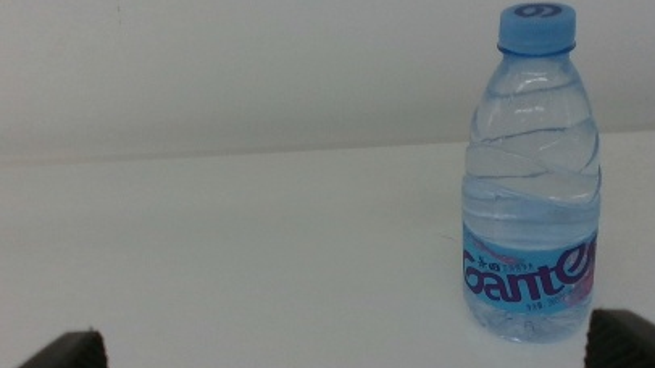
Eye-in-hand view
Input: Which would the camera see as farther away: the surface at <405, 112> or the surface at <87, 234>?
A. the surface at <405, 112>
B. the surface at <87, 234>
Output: A
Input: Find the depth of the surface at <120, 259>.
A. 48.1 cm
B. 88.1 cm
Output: A
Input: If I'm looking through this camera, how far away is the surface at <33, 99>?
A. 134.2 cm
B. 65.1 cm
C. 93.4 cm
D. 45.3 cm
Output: B
